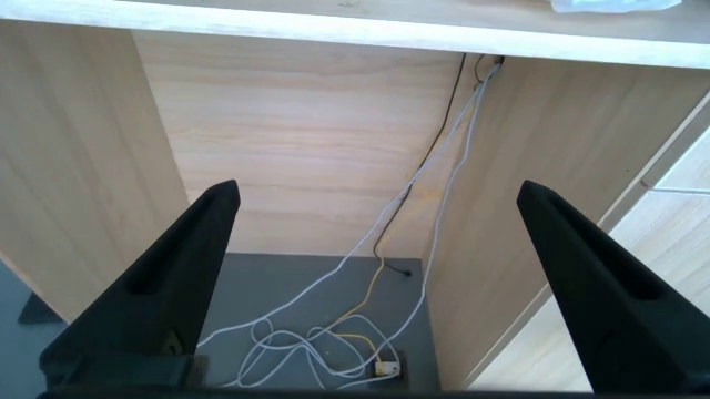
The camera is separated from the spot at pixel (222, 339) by 107 centimetres.
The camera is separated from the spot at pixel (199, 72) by 78 centimetres.
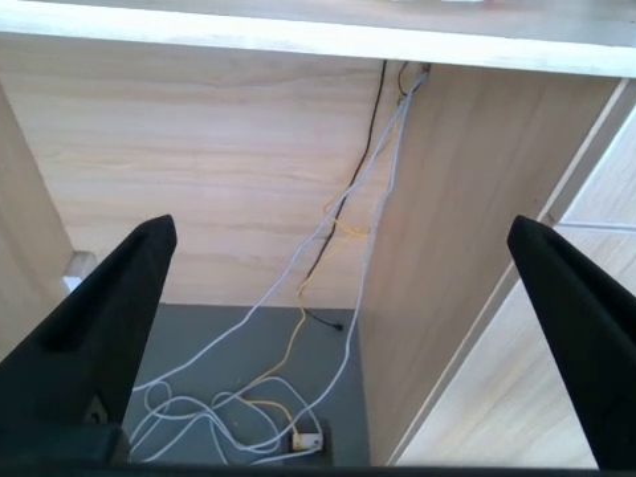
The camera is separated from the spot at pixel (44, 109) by 81 centimetres.
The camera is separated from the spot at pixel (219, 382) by 109 centimetres.
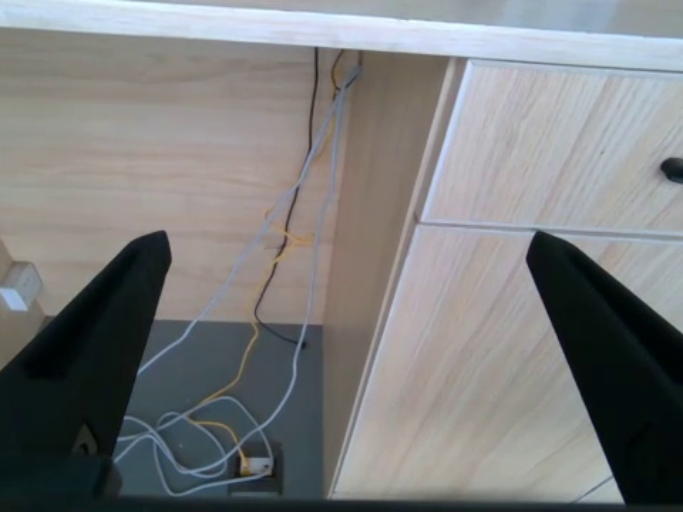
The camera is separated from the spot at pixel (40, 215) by 97 centimetres.
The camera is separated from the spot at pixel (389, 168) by 45 centimetres.
